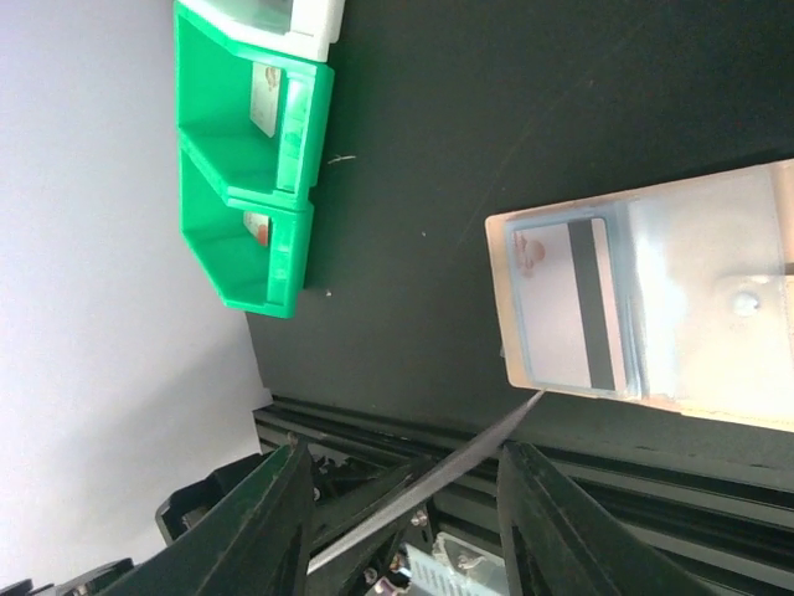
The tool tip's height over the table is 17.6 cm.
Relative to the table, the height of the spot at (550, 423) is 0.0 cm.
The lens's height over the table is 22.7 cm.
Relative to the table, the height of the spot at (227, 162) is 6.4 cm.
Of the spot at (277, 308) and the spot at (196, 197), the spot at (277, 308) is lower.
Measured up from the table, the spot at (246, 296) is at 6.0 cm.
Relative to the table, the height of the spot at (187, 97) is 7.1 cm.
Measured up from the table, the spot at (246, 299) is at 6.2 cm.
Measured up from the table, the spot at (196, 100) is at 6.2 cm.
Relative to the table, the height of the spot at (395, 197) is 0.0 cm.
